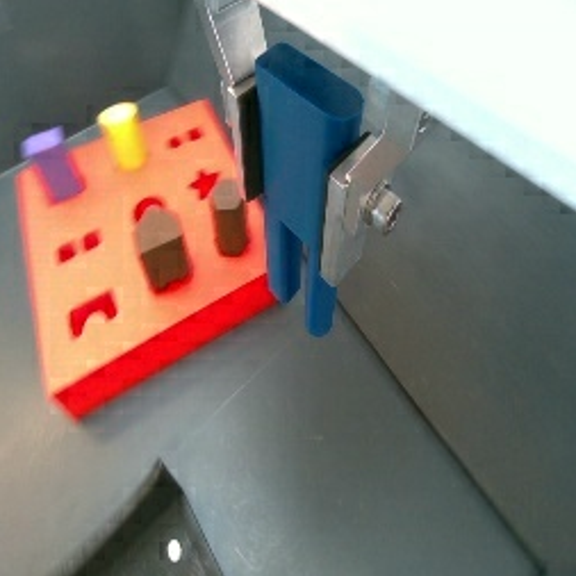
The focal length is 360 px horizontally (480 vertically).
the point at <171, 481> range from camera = 272 mm
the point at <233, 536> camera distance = 295 mm
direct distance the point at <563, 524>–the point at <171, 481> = 305 mm
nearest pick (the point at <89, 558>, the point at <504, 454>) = the point at <89, 558>
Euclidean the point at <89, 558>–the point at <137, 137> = 304 mm
